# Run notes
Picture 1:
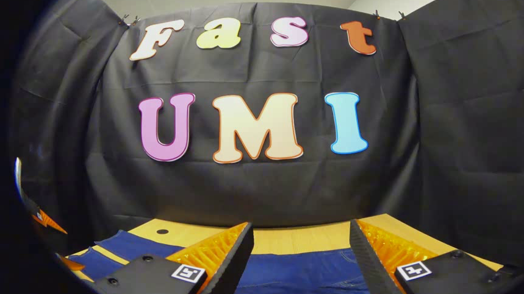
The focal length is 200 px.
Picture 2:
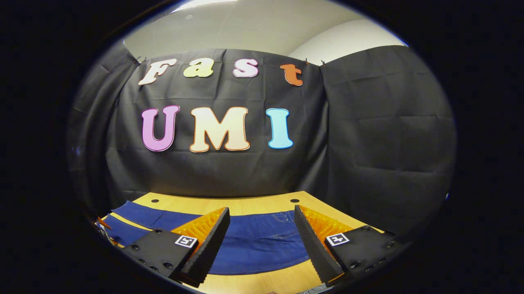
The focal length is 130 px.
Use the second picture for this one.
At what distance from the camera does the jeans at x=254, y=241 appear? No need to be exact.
Approximately 35cm.
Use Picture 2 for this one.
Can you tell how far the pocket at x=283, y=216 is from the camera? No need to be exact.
52cm.
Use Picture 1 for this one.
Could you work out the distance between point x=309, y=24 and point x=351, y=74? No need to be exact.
~43cm
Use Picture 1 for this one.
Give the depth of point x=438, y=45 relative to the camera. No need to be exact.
Depth: 56cm.
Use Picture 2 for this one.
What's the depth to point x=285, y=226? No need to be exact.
The camera is 44cm from point x=285, y=226.
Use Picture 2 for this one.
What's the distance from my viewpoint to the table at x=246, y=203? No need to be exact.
The camera is 68cm from the table at x=246, y=203.
